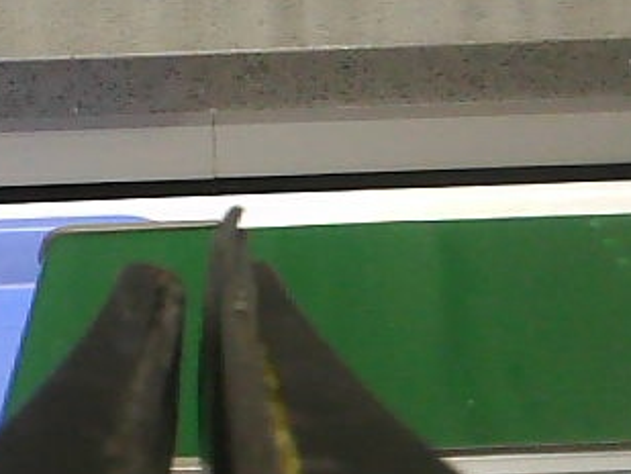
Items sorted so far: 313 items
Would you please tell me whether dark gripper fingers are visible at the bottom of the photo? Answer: Yes, dark gripper fingers can be seen there.
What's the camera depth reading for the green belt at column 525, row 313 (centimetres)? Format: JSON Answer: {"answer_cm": 38.9}
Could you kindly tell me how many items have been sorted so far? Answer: 313 items.
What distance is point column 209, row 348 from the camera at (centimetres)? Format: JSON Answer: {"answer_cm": 11.2}
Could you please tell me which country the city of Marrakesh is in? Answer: Marrakesh is in Morocco.
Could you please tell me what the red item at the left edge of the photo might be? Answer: It's actually blue, not red.
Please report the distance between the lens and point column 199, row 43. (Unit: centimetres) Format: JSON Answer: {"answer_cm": 61.0}
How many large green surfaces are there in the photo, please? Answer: Just one.
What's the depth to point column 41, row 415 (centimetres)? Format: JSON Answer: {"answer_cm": 8.2}
